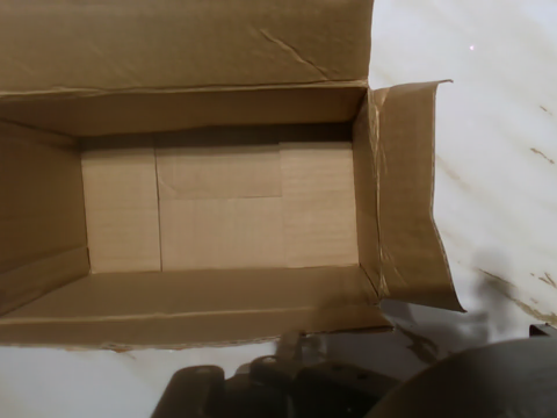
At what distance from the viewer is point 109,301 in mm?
323

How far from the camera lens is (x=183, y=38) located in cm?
25.1

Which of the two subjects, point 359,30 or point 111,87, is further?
point 111,87

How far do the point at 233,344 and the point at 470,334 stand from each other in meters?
0.259

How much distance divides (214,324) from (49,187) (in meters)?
0.183

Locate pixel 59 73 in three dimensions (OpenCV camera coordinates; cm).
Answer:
(-10.8, -6.7, 27.3)

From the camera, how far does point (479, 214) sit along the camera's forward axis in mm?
411

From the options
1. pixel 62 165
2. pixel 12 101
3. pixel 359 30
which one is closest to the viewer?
pixel 359 30

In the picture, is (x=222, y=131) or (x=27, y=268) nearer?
(x=27, y=268)

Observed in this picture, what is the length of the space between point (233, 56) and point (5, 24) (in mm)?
103

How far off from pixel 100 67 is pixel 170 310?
5.12 inches

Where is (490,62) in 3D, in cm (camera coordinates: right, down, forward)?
(16.9, -11.7, 40.9)

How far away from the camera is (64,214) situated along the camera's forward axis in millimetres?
390

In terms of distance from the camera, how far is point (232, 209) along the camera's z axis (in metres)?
0.420

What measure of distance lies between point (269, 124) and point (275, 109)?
62mm

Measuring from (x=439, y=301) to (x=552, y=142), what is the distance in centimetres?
24.3

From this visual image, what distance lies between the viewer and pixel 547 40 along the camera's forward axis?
40.5 cm

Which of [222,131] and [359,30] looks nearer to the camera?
[359,30]

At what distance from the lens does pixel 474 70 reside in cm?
41.0

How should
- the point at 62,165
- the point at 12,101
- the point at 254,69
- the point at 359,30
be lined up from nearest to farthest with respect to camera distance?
the point at 359,30 → the point at 254,69 → the point at 12,101 → the point at 62,165

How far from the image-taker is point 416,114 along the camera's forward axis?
23.3 centimetres

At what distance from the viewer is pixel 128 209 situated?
424mm

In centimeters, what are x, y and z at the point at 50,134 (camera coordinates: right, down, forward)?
(-15.6, -5.1, 37.7)
